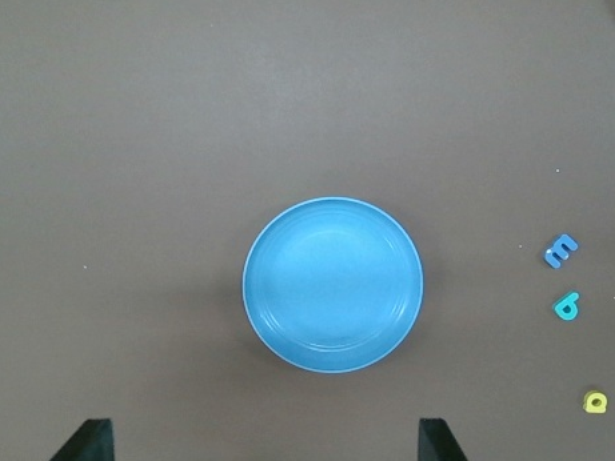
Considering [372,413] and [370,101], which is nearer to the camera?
[370,101]

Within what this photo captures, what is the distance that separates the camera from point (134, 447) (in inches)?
23.99

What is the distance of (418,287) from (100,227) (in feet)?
1.18

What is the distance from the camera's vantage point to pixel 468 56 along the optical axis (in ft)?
1.84

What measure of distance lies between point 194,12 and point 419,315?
417mm

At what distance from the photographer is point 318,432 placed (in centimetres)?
61.1

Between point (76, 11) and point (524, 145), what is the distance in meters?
0.51

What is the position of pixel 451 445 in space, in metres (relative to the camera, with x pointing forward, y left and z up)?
(0.132, -0.037, -0.055)

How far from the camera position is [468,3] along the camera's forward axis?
1.817ft

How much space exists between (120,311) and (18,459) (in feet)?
0.74

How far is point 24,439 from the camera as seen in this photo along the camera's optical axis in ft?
1.99

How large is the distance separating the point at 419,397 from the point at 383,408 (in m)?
0.04

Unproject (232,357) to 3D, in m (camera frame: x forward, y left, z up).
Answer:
(0.598, 0.087, -0.148)

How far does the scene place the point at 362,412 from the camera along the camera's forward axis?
1.999ft

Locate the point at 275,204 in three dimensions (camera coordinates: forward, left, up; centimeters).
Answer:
(57.7, 3.6, 2.9)

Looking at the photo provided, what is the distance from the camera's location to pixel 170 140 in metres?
0.57

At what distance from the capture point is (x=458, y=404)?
0.61 metres

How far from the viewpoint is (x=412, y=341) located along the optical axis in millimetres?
600

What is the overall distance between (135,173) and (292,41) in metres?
0.22

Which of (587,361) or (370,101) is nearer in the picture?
(370,101)
